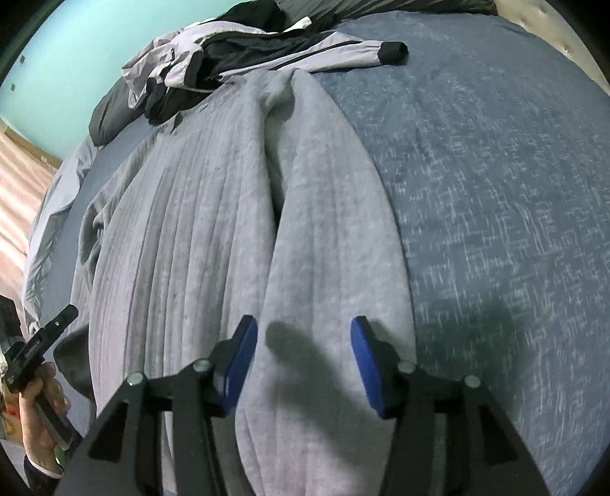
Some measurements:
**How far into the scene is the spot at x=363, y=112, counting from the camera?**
9 inches

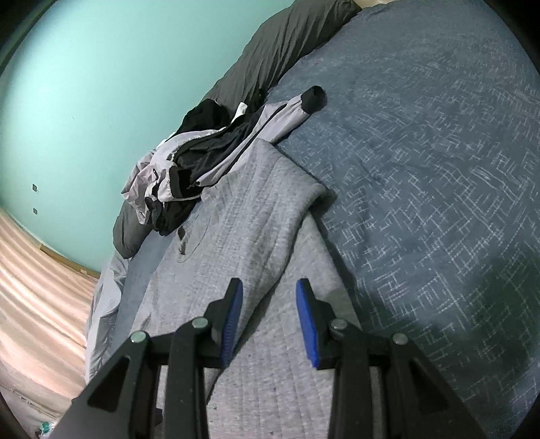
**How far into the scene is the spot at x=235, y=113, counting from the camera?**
26 inches

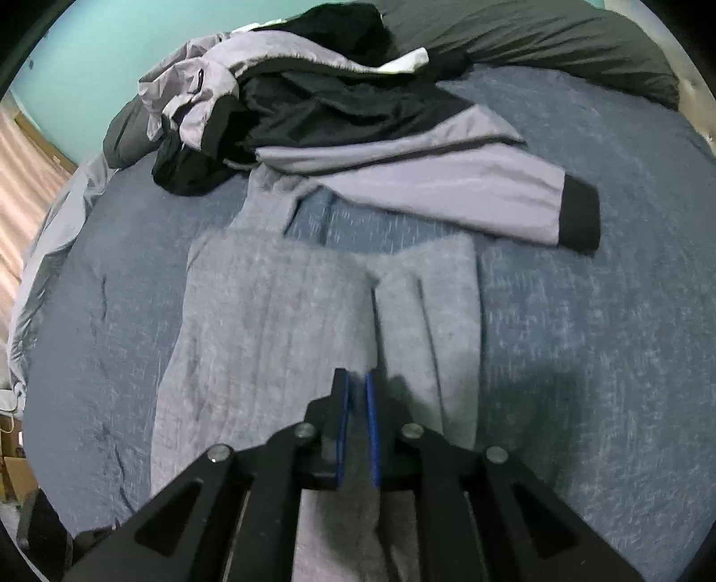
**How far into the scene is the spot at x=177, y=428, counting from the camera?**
5 inches

